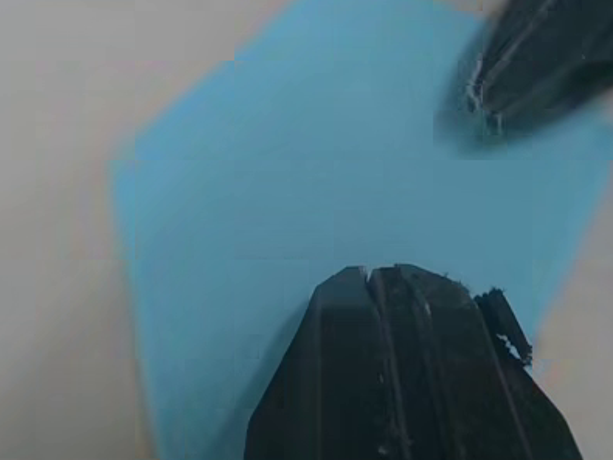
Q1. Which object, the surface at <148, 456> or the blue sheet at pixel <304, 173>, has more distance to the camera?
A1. the blue sheet at pixel <304, 173>

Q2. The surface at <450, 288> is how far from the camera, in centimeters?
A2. 8 cm

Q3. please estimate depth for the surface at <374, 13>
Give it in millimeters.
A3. 133 mm

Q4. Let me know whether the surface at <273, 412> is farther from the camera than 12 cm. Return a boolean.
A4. false

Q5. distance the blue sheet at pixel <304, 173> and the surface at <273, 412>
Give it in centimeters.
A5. 5 cm

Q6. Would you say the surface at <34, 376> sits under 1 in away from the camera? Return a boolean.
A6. false

